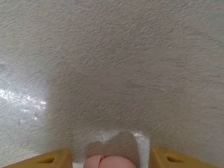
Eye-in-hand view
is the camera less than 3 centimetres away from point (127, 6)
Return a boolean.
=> False
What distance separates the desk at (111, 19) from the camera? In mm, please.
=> The camera is 77 millimetres from the desk at (111, 19).
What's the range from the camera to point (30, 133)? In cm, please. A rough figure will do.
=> It's roughly 10 centimetres from the lens.
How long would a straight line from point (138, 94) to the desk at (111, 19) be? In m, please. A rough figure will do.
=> approx 0.03 metres
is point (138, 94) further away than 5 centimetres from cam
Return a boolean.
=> True
